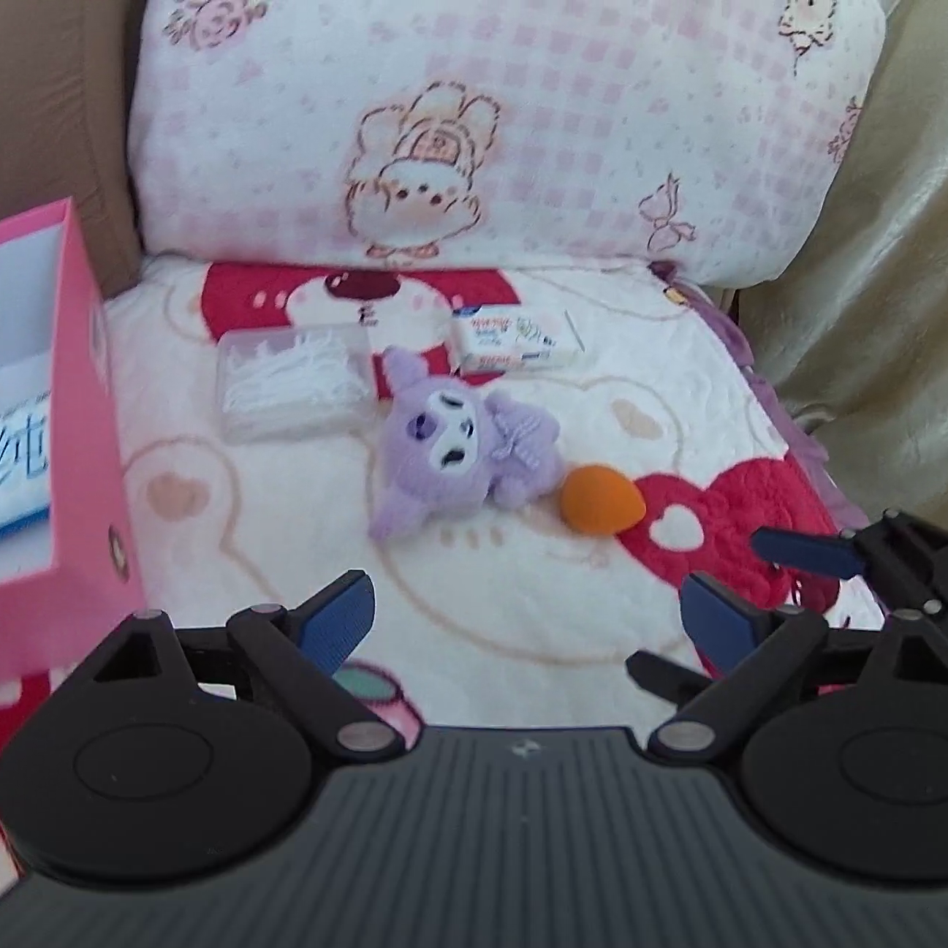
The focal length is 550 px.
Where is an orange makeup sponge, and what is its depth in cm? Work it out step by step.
Position in the image: (600, 499)
Endpoints: (559, 500), (644, 500)
Size in the image = 644 - 559 = 85 px
True size ≈ 5.0 cm
Depth = focal length * true size / size in the image = 550 * 5.0 / 85 = 32.4 cm
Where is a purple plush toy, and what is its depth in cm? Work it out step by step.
Position in the image: (454, 450)
Endpoints: (379, 443), (561, 457)
Size in the image = sqrt((561 - 379)^2 + (457 - 443)^2) = 183 px
True size ≈ 10.1 cm
Depth = focal length * true size / size in the image = 550 * 10.1 / 183 = 30.4 cm
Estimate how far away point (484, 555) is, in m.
0.287
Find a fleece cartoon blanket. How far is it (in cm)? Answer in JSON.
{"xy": [507, 618], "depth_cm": 27.2}
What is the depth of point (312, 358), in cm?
28.8
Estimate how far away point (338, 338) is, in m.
0.299
